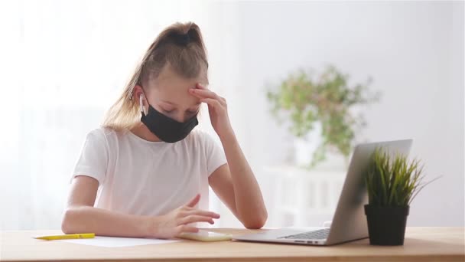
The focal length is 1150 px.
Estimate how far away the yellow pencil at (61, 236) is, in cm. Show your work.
Edges: (34, 238), (95, 235)
True span parallel to the image plane ≈ 11.7 cm
Span in the image = √((95 − 34)² + (238 − 235)²) = 61 px
Distance from the camera = focal length × true span / span in the image = 1150 × 11.7 / 61 = 220.6 cm
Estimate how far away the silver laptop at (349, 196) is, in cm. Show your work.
Edges: (271, 243), (411, 139)
True span parallel to the image plane ≈ 32.3 cm
Span in the image = √((411 − 271)² + (243 − 139)²) = 174 px
Distance from the camera = focal length × true span / span in the image = 1150 × 32.3 / 174 = 213.5 cm
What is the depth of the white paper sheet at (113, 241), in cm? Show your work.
Edges: (63, 241), (178, 241)
True span parallel to the image plane ≈ 21.5 cm
Span in the image = 178 − 63 = 115 px
Distance from the camera = focal length × true span / span in the image = 1150 × 21.5 / 115 = 215.0 cm
